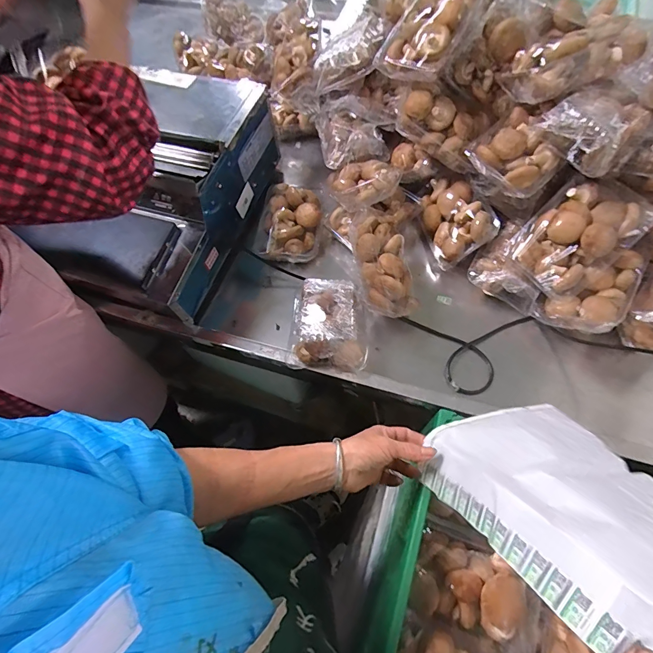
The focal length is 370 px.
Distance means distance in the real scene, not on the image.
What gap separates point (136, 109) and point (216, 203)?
0.17 m

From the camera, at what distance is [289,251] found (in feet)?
2.19

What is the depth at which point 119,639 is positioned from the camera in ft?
0.51

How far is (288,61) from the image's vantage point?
0.69 meters

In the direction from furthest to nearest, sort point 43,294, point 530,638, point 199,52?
1. point 199,52
2. point 43,294
3. point 530,638

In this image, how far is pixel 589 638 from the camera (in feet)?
0.85

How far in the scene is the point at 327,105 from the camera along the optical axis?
0.74m

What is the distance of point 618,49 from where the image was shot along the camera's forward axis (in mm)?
490

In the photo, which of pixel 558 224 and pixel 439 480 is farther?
pixel 558 224

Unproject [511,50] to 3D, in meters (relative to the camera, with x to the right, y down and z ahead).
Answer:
(0.279, -0.417, 0.563)

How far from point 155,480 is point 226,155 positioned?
51.8 cm

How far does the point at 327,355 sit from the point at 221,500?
0.801 feet

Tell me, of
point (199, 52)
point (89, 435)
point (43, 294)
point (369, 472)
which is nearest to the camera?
point (89, 435)

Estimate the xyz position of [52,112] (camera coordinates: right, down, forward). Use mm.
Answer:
(-296, -232, 402)

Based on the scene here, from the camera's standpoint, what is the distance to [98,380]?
639 millimetres

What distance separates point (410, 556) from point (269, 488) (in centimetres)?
19.8

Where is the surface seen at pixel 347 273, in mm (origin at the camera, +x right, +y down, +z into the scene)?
(43, -108, 759)

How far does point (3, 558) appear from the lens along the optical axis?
14.8 centimetres

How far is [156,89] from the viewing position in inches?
26.14

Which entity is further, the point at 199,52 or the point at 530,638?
the point at 199,52

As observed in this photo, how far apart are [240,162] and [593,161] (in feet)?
1.75

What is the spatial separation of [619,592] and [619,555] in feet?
0.11

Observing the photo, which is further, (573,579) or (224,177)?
(224,177)
